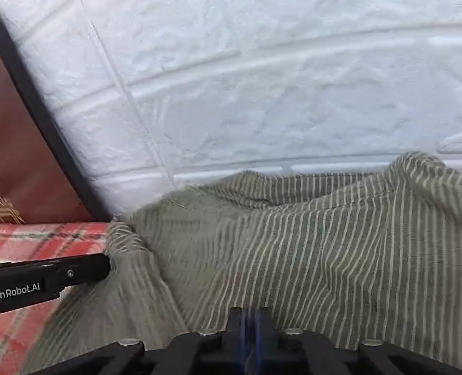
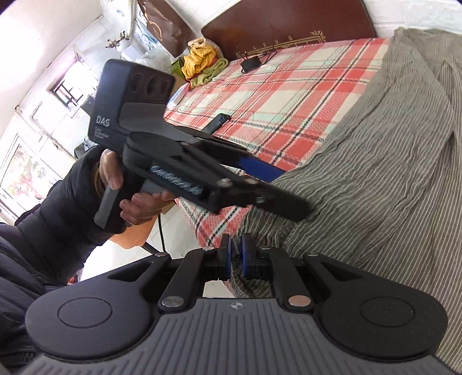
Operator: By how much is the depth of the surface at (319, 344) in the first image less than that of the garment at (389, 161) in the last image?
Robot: 3.6 inches.
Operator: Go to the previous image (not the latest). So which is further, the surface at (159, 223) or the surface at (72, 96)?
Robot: The surface at (72, 96).
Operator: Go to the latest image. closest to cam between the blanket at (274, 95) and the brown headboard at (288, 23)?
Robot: The blanket.
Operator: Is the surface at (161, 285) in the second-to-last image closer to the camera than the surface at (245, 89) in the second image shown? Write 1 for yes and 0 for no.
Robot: 1
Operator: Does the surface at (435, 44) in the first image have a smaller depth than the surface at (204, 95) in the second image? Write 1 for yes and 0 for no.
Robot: 1
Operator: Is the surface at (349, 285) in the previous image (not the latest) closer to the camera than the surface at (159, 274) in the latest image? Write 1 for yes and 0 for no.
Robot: 0
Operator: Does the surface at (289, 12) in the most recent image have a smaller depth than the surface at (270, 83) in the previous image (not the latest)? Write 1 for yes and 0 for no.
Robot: 0
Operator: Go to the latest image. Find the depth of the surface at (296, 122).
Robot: 13.4 inches.
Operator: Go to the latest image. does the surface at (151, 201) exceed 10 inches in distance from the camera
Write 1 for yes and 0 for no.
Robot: 0
